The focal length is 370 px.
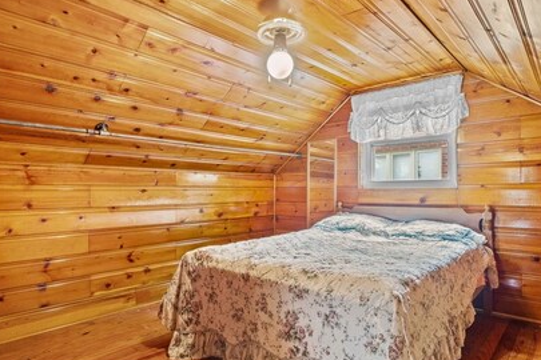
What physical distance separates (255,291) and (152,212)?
6.03 feet

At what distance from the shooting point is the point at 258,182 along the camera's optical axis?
4.61m

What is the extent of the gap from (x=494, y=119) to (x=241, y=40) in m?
2.29

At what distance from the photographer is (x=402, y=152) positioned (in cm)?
374

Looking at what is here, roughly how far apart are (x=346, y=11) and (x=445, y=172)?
6.71 feet

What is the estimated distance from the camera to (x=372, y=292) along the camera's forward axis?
1627 millimetres

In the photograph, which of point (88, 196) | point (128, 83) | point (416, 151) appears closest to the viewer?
point (128, 83)

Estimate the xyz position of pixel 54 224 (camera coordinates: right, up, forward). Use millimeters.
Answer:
(-1702, -355, 2845)

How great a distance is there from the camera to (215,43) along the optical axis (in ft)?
8.07

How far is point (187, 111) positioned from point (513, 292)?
3.13 metres

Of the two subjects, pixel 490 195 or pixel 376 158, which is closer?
pixel 490 195

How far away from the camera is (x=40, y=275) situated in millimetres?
2782

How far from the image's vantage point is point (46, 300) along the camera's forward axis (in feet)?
9.21

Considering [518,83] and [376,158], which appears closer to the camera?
[518,83]

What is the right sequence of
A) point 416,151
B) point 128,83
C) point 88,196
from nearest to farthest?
point 128,83
point 88,196
point 416,151

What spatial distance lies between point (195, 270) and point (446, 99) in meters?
2.64

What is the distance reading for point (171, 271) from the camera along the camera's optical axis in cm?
368

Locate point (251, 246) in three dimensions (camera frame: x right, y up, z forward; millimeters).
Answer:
(-140, -490, 2680)

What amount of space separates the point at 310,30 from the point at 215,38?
2.00ft

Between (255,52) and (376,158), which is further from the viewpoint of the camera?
(376,158)

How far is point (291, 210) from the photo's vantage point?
462 cm

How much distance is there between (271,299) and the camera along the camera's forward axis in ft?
6.42

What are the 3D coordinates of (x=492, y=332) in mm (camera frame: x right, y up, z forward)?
(1702, -1179, 2803)
